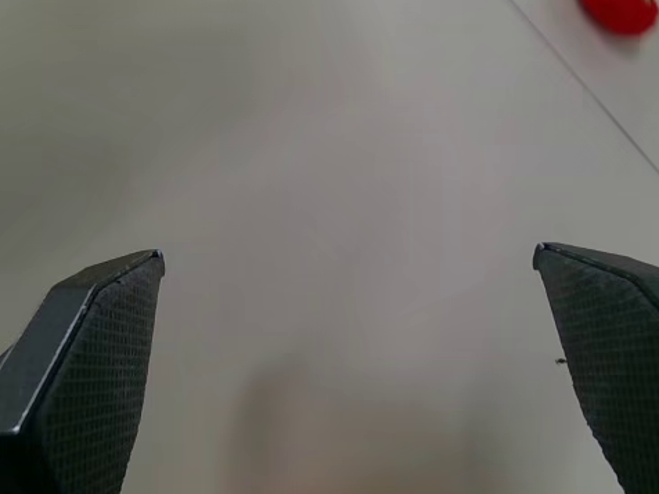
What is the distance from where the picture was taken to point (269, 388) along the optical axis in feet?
0.547

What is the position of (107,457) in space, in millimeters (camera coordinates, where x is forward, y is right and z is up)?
(71, -29, -28)

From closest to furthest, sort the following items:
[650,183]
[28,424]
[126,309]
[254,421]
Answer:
[28,424] < [126,309] < [254,421] < [650,183]

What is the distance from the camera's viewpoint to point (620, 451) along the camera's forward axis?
7.9 centimetres

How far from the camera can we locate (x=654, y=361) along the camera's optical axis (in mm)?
71

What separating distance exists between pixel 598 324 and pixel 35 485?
0.257 ft

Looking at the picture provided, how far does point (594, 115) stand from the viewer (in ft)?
1.069

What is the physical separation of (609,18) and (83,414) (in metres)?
0.379

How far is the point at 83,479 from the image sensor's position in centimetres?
6.4

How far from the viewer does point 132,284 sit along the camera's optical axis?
0.279ft

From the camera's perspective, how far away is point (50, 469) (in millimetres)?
58

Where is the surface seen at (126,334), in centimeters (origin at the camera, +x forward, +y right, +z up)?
(8.1, -3.0, -1.3)

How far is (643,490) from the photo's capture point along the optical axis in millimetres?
74

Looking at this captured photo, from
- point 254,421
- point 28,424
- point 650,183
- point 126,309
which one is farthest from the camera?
point 650,183

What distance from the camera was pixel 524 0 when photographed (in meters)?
0.337

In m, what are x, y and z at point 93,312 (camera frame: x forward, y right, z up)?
(0.070, -0.031, -0.008)

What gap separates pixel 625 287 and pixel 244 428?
0.114 m

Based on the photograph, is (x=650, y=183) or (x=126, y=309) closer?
(x=126, y=309)

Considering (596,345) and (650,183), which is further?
(650,183)

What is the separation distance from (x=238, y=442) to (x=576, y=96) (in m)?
0.280
